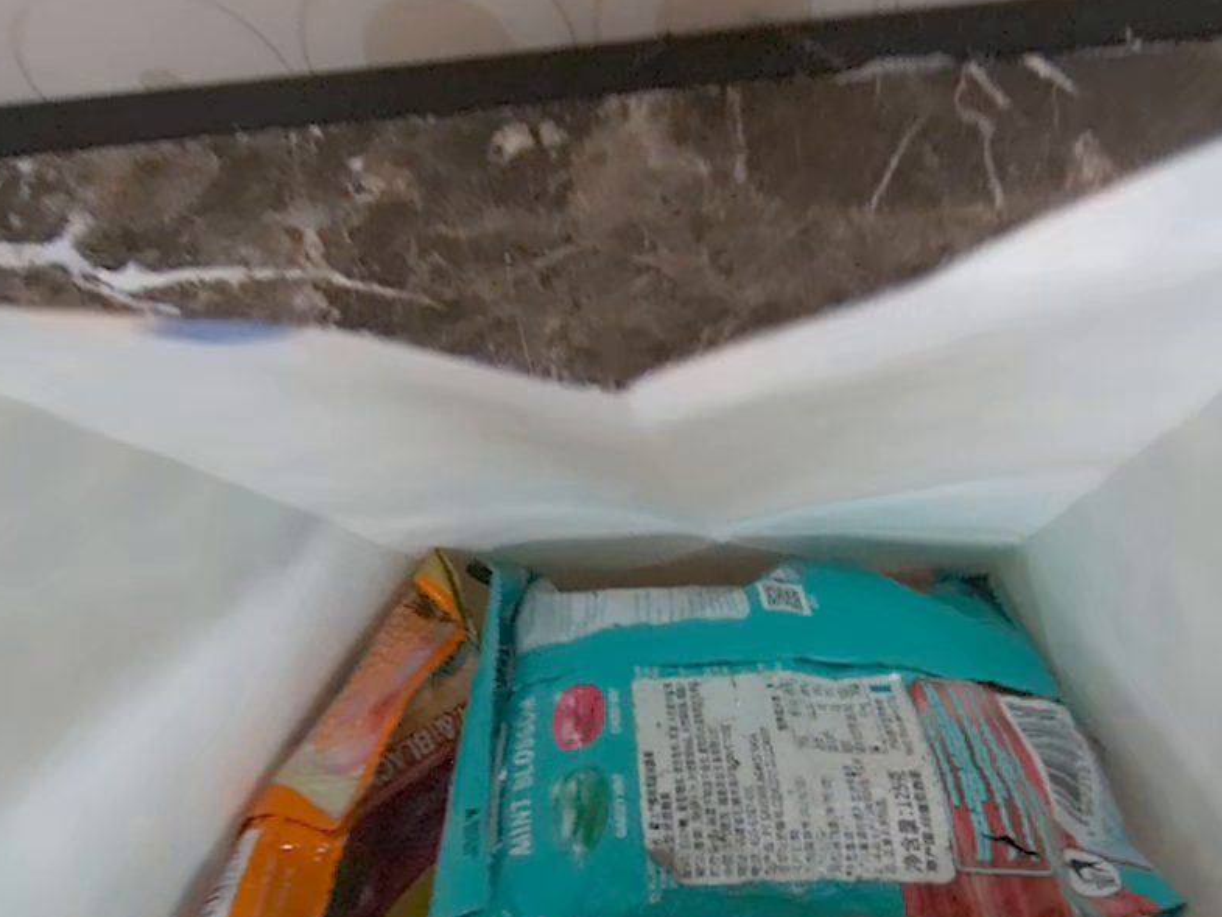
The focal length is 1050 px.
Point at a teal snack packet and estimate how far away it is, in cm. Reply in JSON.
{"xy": [796, 749], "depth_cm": 21.2}
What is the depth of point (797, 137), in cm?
36.1
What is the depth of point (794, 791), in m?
0.205
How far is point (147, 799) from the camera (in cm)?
18.5
